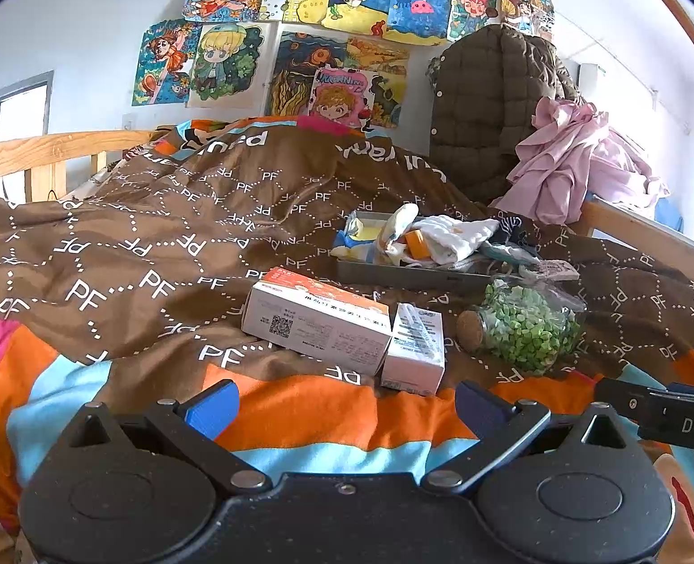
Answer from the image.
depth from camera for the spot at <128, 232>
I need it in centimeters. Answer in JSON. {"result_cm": 31.9}
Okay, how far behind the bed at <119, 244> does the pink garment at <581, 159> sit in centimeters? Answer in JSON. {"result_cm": 30.8}
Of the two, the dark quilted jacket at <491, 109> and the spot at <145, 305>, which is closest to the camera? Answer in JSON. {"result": "spot at <145, 305>"}
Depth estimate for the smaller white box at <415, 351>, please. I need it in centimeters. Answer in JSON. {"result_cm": 29.3}
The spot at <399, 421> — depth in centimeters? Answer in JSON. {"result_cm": 23.1}
